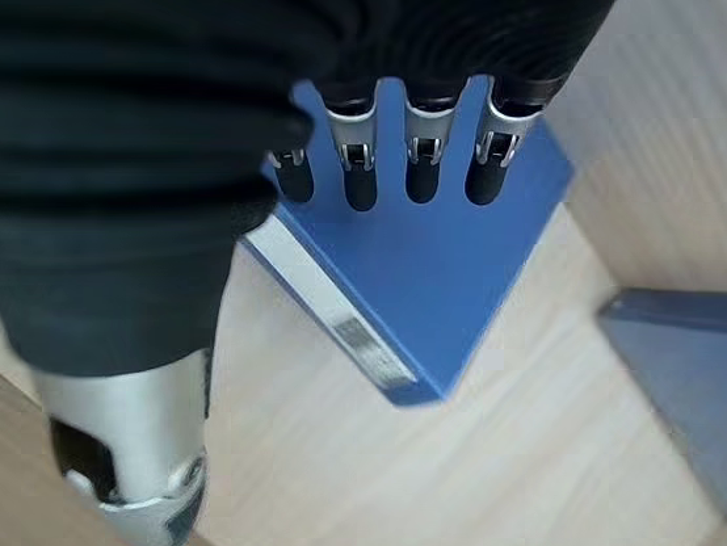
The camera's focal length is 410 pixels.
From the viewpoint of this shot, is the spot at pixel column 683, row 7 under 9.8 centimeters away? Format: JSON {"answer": false}
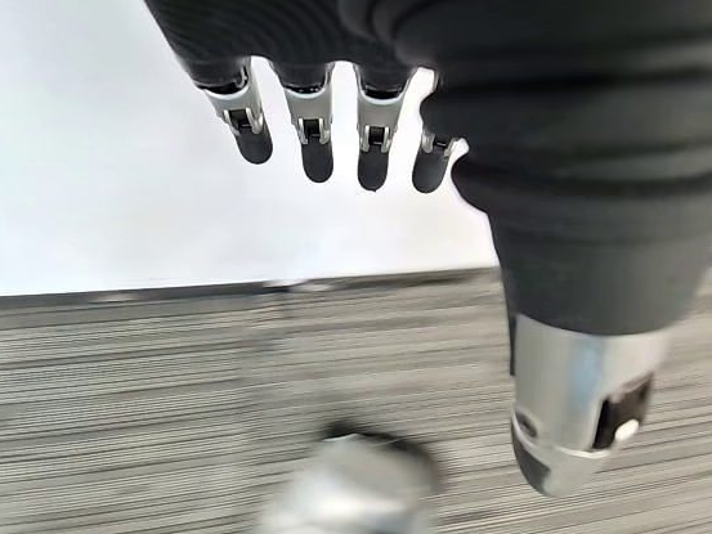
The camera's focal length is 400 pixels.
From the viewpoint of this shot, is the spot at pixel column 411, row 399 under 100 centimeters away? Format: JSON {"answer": true}
